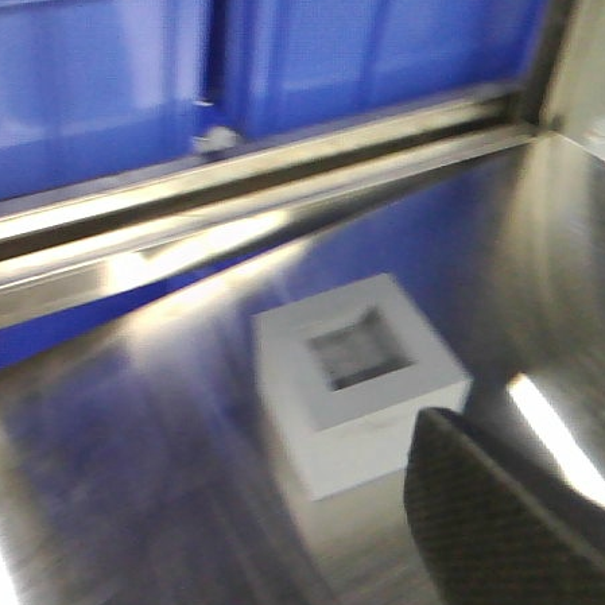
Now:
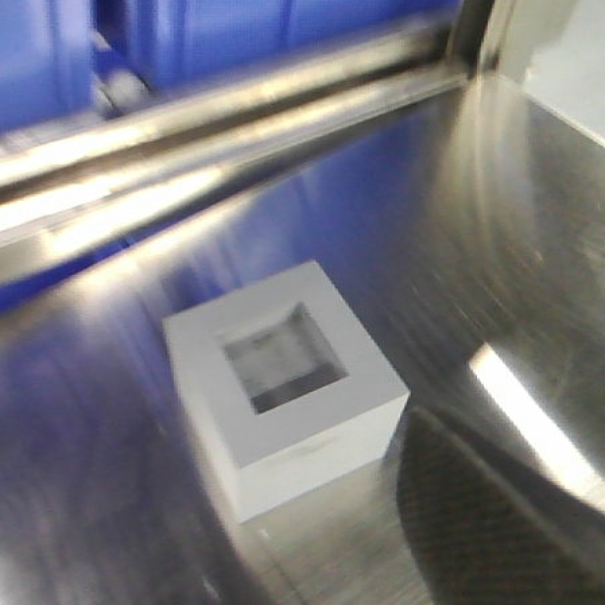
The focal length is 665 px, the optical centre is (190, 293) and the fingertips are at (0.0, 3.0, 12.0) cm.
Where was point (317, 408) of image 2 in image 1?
[386, 389]
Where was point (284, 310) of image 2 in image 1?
[360, 312]
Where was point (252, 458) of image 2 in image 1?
[329, 424]
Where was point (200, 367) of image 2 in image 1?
[284, 354]
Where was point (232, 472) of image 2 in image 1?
[308, 438]
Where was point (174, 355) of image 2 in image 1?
[261, 346]
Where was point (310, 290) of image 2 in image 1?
[383, 295]
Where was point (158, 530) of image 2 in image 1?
[236, 502]
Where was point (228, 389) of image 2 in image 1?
[308, 371]
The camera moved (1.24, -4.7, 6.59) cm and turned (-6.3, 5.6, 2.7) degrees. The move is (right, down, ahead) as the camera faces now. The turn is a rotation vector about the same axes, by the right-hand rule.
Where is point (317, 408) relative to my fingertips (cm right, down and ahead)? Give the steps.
Match in image 1: (386, 389)
Lens distortion: small
With the camera's turn undone = (386, 389) rotated by (6.3, -5.6, -2.7) degrees = (318, 306)
Disparity in y = 306 - 408 = -102 px
Pixels from centre = 306 - 293 = 13 px
Depth = (focal length * move down - pixels from centre * move ahead) / disparity = (665 * (-4.7) - 13 * 6.59) / (-102) = (-3125.5 - 85.67) / (-102) = -3211.17 / (-102) = 31.5 cm
Right of the camera = (x - centre x) * depth / focal length = (317 - 190) * 31.5 / 665 = 6.0 cm
Down from the camera = (y - centre y) * depth / focal length = (408 - 293) * 31.5 / 665 = 5.4 cm
Offset = (right, down, depth) - fingertips = (6.0, 5.4, 31.5) - (0.0, 3.0, 12.0) = (6.0, 2.4, 19.5) cm
Between the fingers? no
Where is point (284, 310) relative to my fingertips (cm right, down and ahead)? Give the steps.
Match in image 1: (360, 312)
Lens distortion: small
With the camera's turn undone = (360, 312) rotated by (6.3, -5.6, -2.7) degrees = (292, 233)
Disparity in y = 233 - 310 = -77 px
Pixels from centre = 233 - 293 = -60 px
Depth = (focal length * move down - pixels from centre * move ahead) / disparity = (665 * (-4.7) - (-60) * 6.59) / (-77) = (-3125.5 - (-395.4)) / (-77) = -2730.1 / (-77) = 35.5 cm
Right of the camera = (x - centre x) * depth / focal length = (284 - 190) * 35.5 / 665 = 5.0 cm
Down from the camera = (y - centre y) * depth / focal length = (310 - 293) * 35.5 / 665 = 0.9 cm
Offset = (right, down, depth) - fingertips = (5.0, 0.9, 35.5) - (0.0, 3.0, 12.0) = (5.0, -2.1, 23.5) cm
Between the fingers? no
